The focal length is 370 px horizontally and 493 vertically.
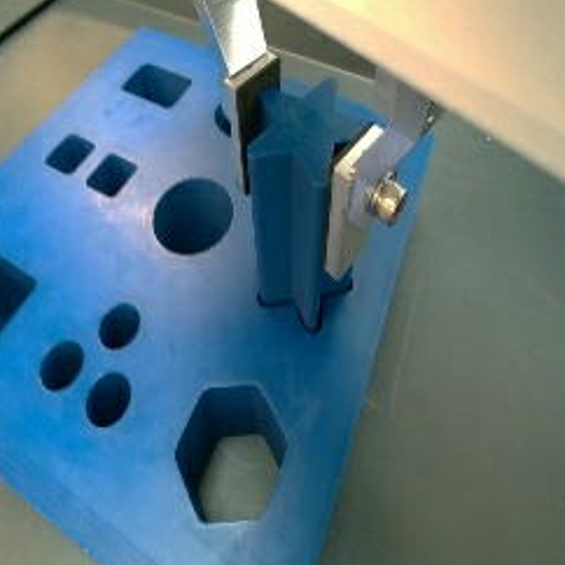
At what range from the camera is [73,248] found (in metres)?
0.186

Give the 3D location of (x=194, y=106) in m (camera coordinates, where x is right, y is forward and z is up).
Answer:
(-0.058, 0.239, 0.087)

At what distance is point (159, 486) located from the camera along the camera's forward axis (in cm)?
13.7

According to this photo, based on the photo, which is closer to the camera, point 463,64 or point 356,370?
point 463,64

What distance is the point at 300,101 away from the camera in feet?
0.426

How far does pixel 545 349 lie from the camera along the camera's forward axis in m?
0.224

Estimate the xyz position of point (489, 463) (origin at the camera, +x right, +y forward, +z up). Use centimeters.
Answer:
(11.0, 19.4, -7.3)

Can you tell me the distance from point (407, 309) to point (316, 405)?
108mm

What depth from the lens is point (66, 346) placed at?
0.540 ft

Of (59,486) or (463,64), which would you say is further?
(59,486)

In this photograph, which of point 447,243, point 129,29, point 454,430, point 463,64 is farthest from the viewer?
point 129,29

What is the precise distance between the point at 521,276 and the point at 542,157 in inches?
8.59

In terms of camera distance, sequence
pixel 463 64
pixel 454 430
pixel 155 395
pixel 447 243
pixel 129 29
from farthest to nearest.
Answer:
pixel 129 29 → pixel 447 243 → pixel 454 430 → pixel 155 395 → pixel 463 64

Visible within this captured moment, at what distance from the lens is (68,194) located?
20.3 cm

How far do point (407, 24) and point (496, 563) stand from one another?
0.189m

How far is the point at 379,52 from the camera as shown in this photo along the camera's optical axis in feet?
0.256

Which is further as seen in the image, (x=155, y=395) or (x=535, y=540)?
(x=535, y=540)

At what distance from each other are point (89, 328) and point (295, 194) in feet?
0.357

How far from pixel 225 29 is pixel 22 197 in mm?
153

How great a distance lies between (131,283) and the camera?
0.177 metres

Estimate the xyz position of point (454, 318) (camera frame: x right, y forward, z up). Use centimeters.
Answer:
(10.9, 23.2, -1.7)

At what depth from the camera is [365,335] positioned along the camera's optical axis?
16.8cm
